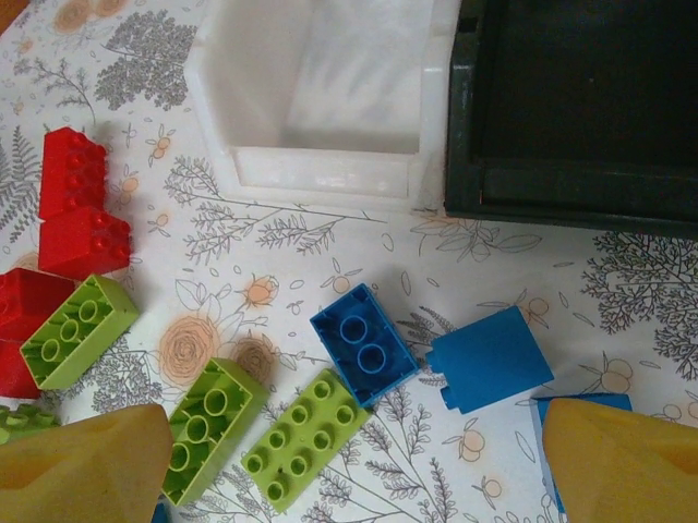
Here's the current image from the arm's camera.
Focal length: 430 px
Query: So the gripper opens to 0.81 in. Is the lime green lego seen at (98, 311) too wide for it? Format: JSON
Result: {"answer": true}
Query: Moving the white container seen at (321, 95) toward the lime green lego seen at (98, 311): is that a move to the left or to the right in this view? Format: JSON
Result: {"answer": "left"}
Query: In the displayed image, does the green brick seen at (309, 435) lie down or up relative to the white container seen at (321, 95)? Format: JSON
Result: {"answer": "down"}
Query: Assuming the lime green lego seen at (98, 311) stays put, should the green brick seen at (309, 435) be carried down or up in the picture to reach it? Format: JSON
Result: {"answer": "up"}
